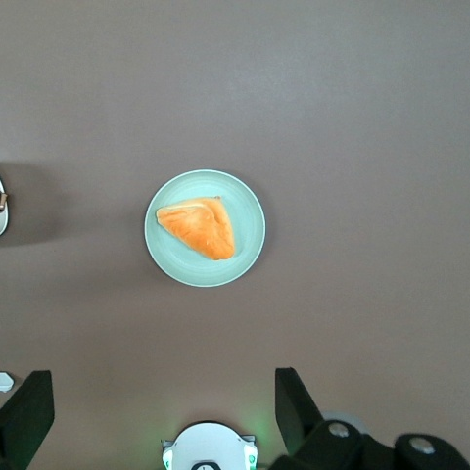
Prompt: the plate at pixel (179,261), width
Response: 20.1 cm

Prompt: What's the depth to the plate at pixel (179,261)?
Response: 65.1 cm

